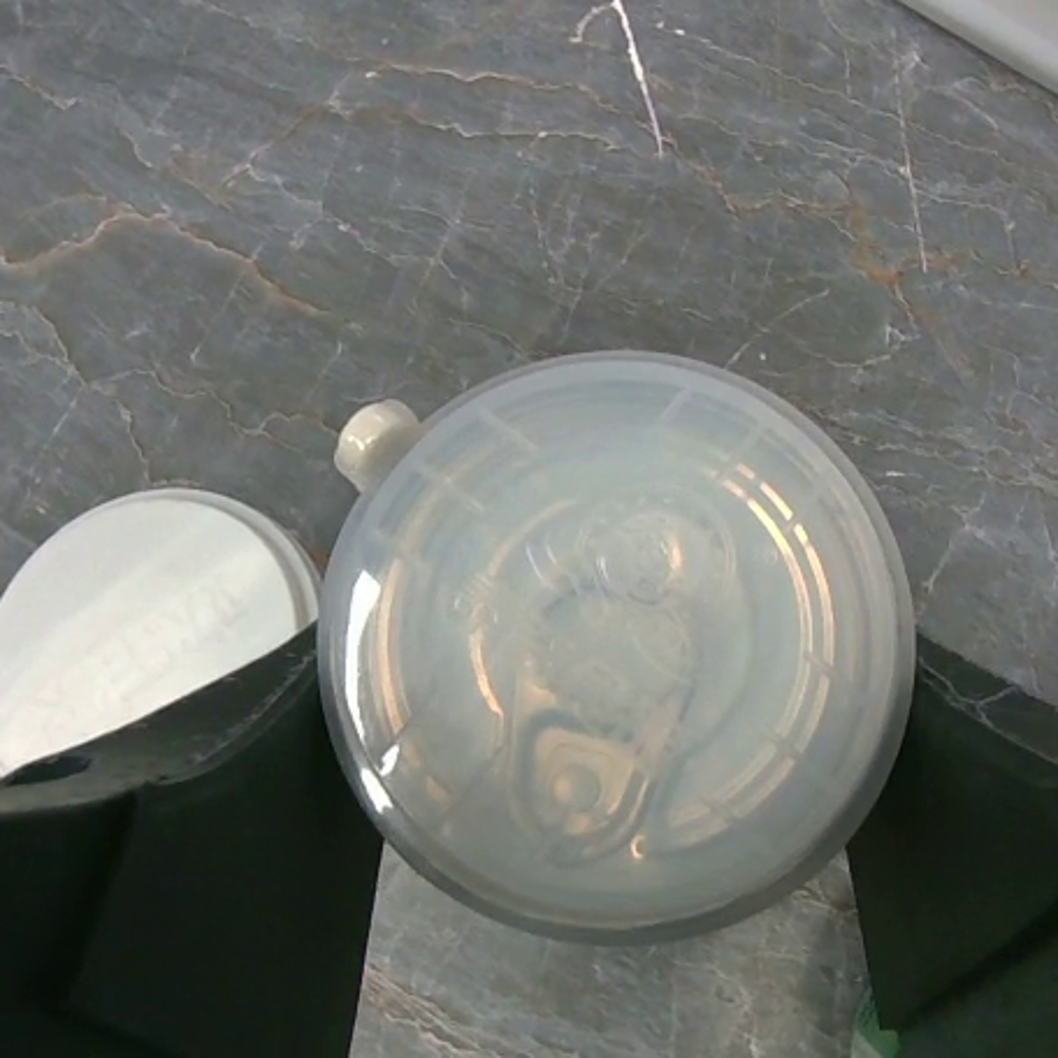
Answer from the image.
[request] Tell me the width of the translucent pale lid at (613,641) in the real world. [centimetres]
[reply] 6.6 cm
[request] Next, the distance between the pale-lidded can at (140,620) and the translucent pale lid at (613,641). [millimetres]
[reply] 116 mm
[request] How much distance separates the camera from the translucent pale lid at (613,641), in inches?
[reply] 3.8 in
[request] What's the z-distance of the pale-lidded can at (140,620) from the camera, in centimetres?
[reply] 17.0 cm
